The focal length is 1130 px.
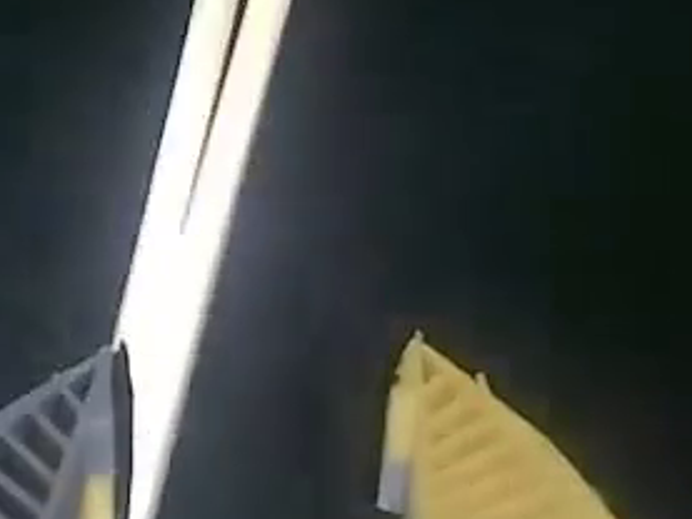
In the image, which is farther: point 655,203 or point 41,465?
point 655,203

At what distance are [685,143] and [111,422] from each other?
97 mm

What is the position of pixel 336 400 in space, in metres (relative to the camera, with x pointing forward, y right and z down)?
(0.181, -0.002, 0.022)

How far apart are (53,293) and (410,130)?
61mm

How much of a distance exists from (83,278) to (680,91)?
9.3 cm

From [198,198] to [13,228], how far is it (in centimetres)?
2.9

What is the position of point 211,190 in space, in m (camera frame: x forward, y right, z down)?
(0.172, -0.021, -0.010)

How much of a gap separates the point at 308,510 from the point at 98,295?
0.05 meters

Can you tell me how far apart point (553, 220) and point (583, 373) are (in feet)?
0.08

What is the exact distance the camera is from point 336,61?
166mm

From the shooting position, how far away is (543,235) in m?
0.17

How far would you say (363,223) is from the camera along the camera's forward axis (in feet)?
0.57

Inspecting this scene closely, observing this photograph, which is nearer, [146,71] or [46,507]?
[46,507]

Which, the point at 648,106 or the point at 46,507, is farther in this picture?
the point at 648,106

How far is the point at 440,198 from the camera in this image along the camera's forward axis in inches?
6.77

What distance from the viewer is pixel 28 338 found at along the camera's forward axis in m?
0.18

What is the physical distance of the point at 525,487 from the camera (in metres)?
0.11

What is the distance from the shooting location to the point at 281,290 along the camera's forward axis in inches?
6.94

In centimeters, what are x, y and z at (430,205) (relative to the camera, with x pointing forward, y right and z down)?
(17.2, 1.3, -0.8)

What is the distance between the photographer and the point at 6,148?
16.9cm

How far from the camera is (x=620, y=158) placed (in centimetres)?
17.0
